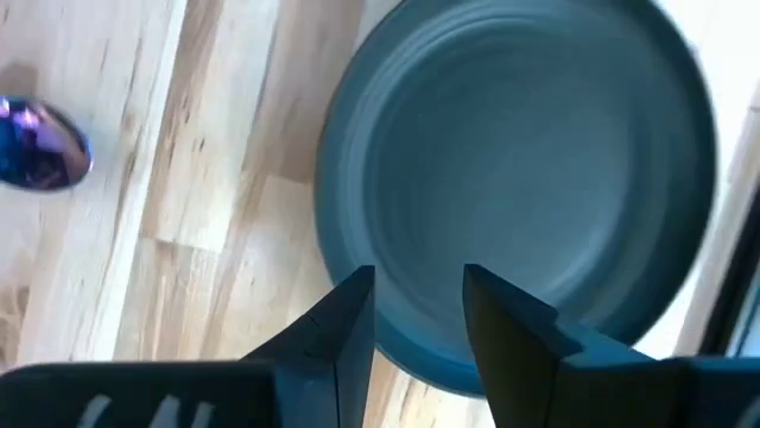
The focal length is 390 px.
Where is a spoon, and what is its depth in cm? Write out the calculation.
Location: (45, 158)
Edge pixels: (46, 105), (46, 190)
Size in the image = 190 - 105 = 85 px
Physical size ≈ 4.0 cm
Distance from the camera = focal length * physical size / size in the image = 390 * 4.0 / 85 = 18.4 cm
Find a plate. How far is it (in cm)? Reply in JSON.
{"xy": [515, 159], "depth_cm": 24.9}
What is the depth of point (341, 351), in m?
0.06
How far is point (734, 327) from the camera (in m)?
0.30
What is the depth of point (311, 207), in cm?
22.8
